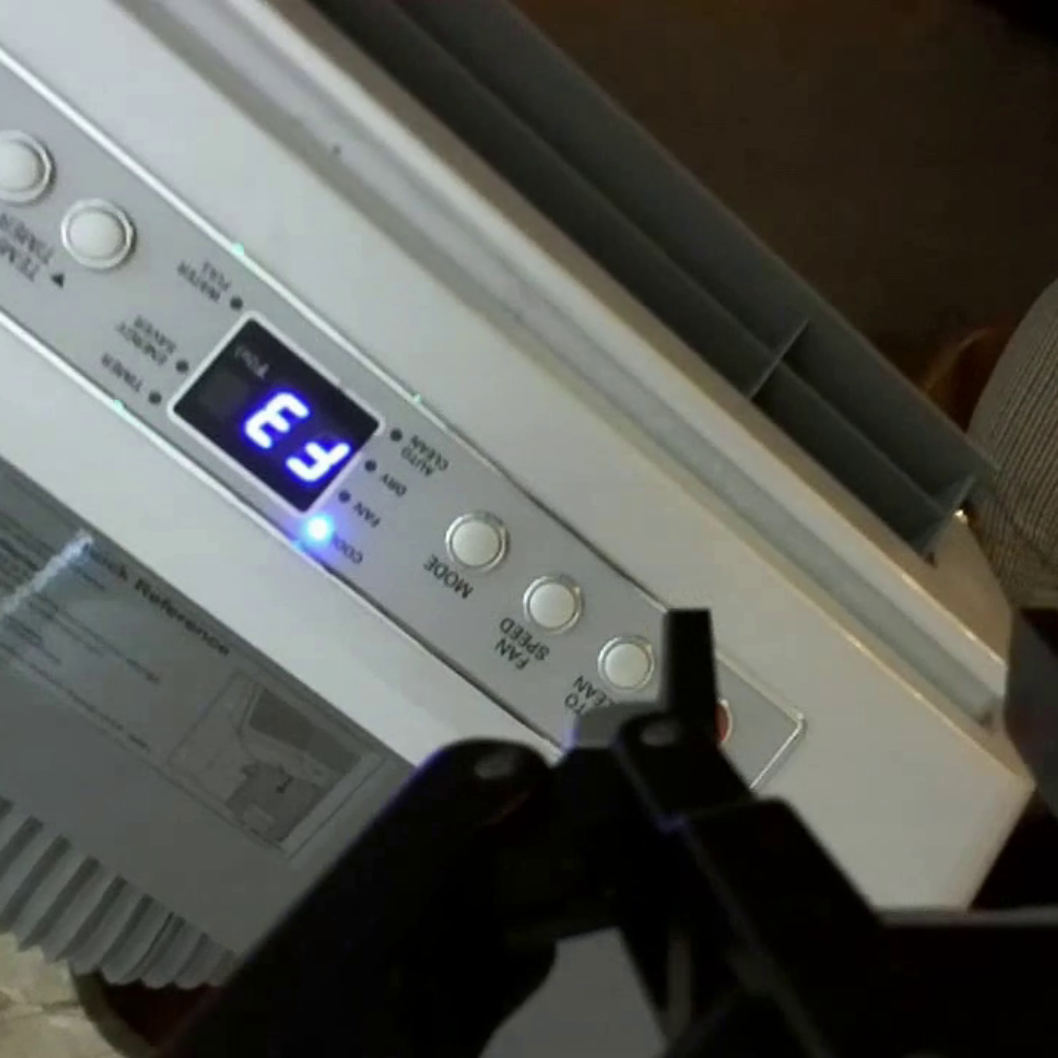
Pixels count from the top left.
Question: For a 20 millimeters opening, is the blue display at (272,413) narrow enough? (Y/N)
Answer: N

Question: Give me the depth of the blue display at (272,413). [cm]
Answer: approximately 26.5 centimeters

